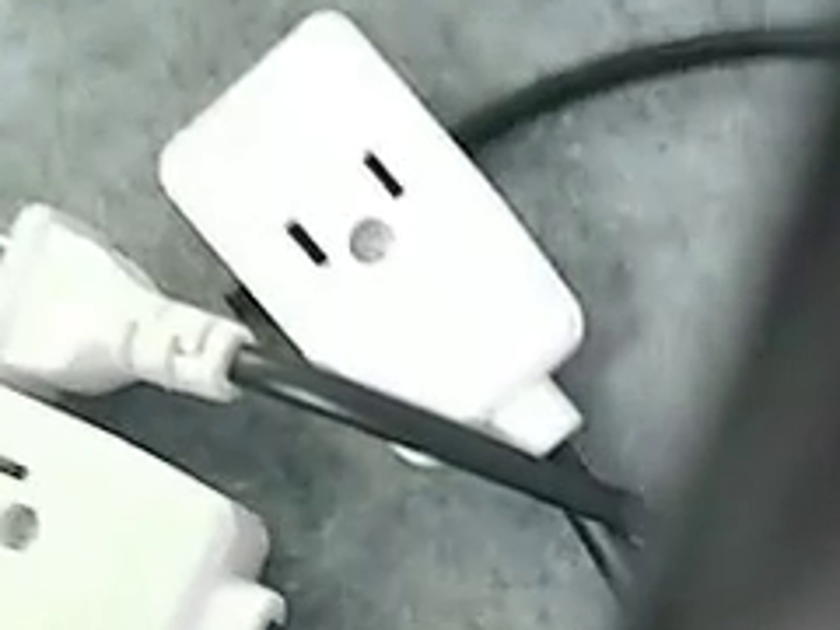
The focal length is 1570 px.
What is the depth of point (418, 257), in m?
0.186
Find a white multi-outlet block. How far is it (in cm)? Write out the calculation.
Pixel: (323, 180)
Endpoints: (235, 81), (555, 447)
Size in the image = sqrt((555 - 235)^2 + (447 - 81)^2) = 486 px
Physical size ≈ 5.8 cm
Distance = focal length * physical size / size in the image = 1570 * 5.8 / 486 = 18.7 cm
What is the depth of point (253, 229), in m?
0.187
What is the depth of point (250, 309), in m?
0.204
